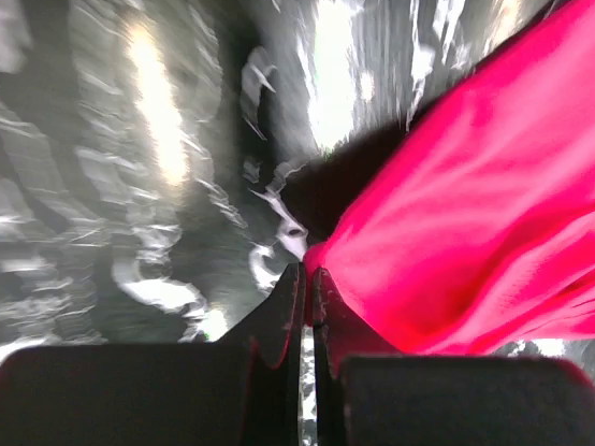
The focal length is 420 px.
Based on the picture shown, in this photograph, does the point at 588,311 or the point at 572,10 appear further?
the point at 588,311

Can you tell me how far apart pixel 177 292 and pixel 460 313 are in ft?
0.430

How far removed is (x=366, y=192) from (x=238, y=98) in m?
0.061

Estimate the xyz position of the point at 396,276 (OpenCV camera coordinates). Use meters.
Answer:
(0.045, 0.024, 0.186)

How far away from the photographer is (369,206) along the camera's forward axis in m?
0.165

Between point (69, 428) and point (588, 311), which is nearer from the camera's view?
point (69, 428)

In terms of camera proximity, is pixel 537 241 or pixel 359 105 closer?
pixel 359 105

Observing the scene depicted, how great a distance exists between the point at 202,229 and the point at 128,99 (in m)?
0.056

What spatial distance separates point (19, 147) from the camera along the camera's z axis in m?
0.145

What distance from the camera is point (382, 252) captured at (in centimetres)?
17.8

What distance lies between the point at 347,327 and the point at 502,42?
121 mm

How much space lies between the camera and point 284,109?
0.487 feet

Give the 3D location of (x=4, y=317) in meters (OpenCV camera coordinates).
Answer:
(-0.124, 0.040, 0.181)

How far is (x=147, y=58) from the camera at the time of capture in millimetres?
135

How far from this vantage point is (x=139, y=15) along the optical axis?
12.8 centimetres

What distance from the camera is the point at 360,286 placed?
186 millimetres

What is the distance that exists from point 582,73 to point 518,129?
2.9 cm

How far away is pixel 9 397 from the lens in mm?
33

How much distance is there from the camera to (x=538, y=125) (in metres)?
0.157

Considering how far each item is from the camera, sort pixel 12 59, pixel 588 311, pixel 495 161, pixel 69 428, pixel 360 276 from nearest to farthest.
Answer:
pixel 69 428, pixel 12 59, pixel 495 161, pixel 360 276, pixel 588 311

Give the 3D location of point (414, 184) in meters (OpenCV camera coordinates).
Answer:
(0.045, -0.015, 0.161)

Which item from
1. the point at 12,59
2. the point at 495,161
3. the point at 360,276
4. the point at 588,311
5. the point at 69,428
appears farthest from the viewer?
the point at 588,311

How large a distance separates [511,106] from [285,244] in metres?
0.103
